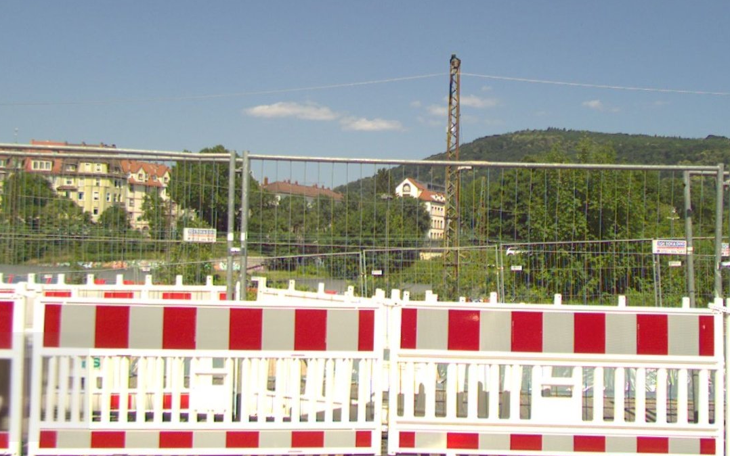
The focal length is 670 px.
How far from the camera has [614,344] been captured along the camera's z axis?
14115 mm

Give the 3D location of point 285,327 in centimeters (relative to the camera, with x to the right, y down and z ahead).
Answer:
(-246, 296, 2091)

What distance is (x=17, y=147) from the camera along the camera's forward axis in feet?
237

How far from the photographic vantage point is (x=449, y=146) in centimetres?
3165

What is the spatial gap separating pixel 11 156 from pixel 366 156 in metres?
77.5

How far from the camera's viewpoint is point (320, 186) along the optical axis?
188 inches

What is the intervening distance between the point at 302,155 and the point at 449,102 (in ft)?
90.6

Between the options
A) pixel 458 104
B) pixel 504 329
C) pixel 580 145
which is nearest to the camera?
pixel 504 329

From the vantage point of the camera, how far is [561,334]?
1445 cm

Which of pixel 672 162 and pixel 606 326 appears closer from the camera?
pixel 672 162

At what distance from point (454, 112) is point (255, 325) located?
1488 centimetres

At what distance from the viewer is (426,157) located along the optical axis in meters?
4.69

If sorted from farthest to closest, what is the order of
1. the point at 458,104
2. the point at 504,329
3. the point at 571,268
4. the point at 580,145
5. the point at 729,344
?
the point at 458,104 > the point at 580,145 > the point at 571,268 > the point at 504,329 > the point at 729,344

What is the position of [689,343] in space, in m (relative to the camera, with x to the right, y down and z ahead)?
(6.52, 2.22, 13.61)

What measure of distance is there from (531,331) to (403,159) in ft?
36.8

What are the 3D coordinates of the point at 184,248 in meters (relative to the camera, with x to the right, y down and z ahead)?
(-6.70, 0.72, 24.92)

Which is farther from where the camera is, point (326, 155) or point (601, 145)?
point (601, 145)

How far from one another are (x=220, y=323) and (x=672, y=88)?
69.4 ft

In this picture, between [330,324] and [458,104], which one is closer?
[330,324]

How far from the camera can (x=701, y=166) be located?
15.5 ft

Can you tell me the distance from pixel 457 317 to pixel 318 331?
4345 mm

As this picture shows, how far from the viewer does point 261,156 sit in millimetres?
4742

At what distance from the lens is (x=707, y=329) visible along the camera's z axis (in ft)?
47.6
